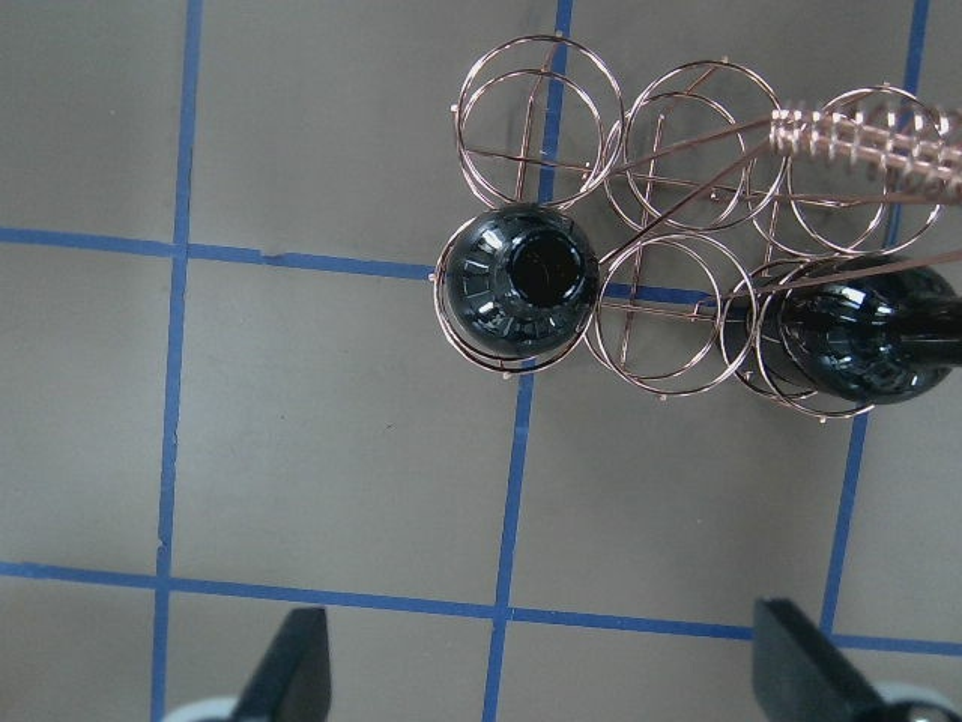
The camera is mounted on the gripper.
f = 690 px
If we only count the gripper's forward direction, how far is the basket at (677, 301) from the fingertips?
Approx. 0.329 metres

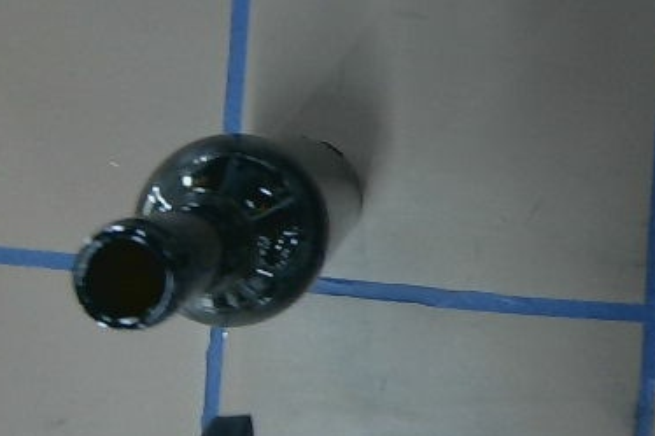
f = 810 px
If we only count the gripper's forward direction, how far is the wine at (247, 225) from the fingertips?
Approx. 0.118 metres

